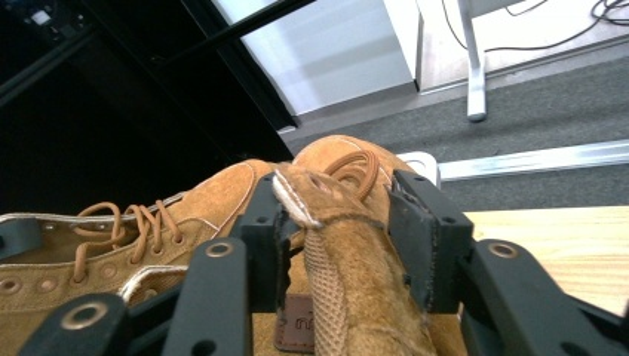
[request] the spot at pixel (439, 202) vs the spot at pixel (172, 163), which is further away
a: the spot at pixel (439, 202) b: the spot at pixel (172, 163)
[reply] b
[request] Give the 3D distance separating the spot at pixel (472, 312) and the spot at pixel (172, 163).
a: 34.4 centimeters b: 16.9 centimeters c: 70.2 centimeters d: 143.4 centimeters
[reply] d
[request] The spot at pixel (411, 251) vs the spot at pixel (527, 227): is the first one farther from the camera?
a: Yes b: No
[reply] b
